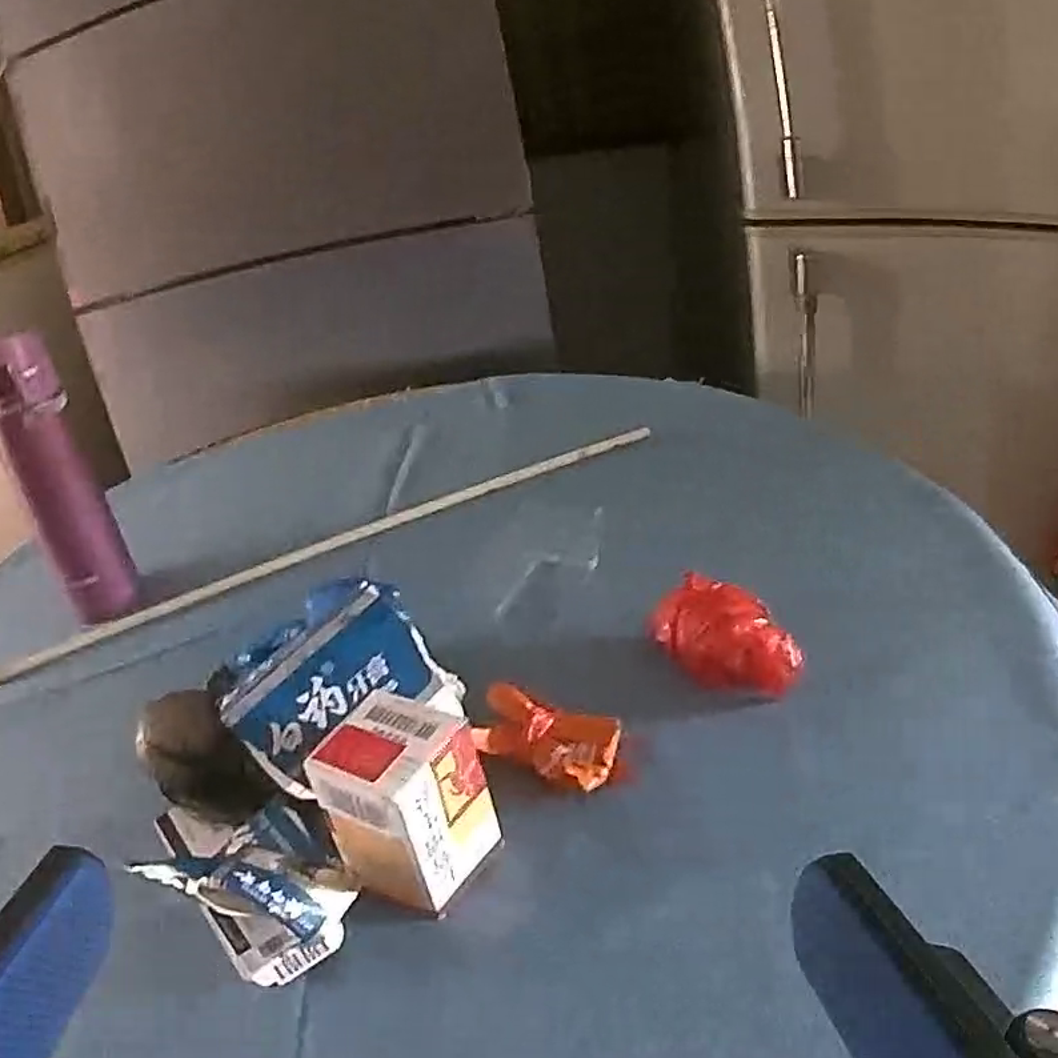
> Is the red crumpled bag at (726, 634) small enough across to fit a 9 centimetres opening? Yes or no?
Yes.
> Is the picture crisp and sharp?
No, it looks rather soft and grainy.
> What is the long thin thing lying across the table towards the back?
a pale stick or rod
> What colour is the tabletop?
greyish blue
